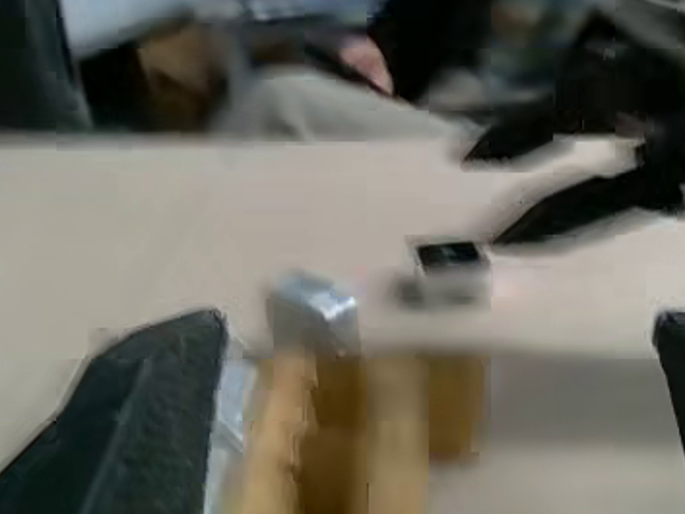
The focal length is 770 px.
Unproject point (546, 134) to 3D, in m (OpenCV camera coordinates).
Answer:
(0.092, -0.055, 0.346)

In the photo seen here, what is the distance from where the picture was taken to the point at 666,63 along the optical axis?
0.290 m

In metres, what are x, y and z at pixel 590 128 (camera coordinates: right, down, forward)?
(0.108, -0.056, 0.332)

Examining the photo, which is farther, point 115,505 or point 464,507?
point 464,507

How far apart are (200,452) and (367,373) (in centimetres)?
21.2

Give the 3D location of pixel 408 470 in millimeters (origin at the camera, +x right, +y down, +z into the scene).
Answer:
(22, 71, 253)

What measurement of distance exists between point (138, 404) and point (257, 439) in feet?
0.668

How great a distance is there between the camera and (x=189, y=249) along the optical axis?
1.612 ft

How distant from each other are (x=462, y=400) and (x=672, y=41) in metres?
0.157

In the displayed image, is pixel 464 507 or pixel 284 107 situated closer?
pixel 464 507

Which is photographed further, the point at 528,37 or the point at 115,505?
the point at 528,37

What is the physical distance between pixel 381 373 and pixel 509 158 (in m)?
0.131

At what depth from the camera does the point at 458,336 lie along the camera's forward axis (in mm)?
388

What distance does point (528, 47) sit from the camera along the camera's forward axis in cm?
96.4

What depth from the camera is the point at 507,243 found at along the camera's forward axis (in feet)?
1.163

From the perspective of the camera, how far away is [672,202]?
319 mm

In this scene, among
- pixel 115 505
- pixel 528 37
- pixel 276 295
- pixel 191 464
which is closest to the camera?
pixel 115 505

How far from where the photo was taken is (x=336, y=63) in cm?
89.7

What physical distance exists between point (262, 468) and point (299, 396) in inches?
1.58

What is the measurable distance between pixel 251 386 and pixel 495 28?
2.655ft

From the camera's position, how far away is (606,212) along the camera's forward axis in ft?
1.081

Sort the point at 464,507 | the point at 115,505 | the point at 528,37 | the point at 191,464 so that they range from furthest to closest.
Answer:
the point at 528,37, the point at 464,507, the point at 191,464, the point at 115,505

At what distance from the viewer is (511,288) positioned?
430 mm
